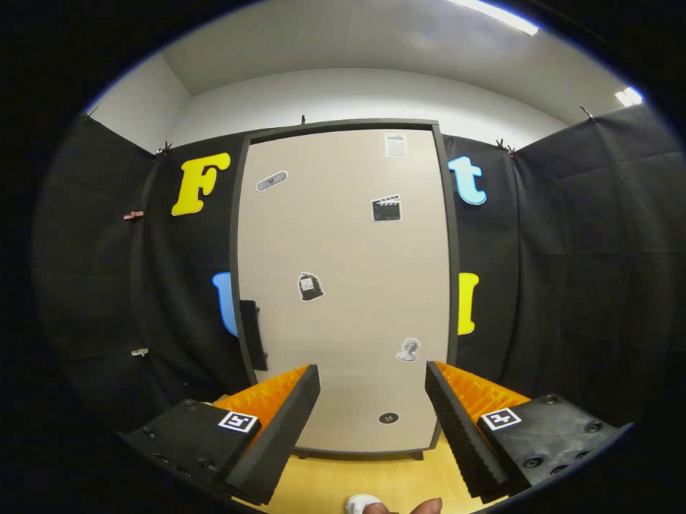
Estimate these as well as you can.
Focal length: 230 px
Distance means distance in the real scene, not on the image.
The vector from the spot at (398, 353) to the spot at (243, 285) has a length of 31cm.
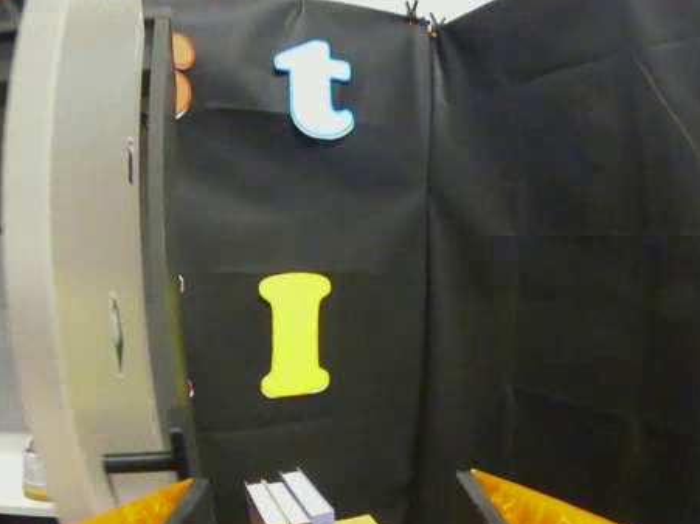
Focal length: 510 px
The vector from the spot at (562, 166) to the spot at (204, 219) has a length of 73cm.
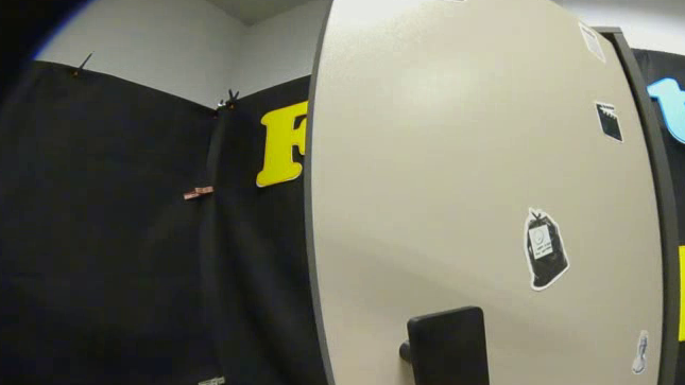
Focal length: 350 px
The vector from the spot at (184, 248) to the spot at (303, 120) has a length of 56cm.
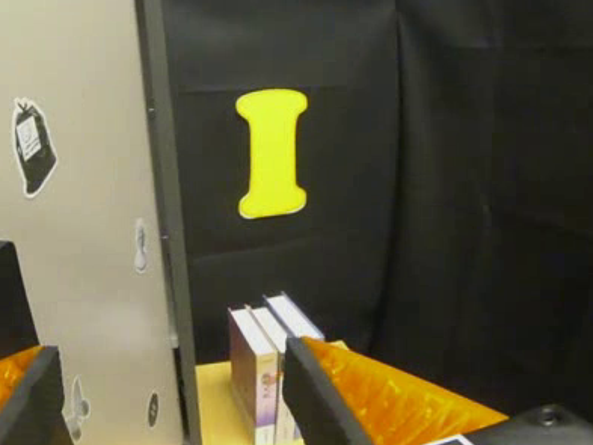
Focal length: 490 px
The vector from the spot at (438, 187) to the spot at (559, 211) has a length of 34cm.
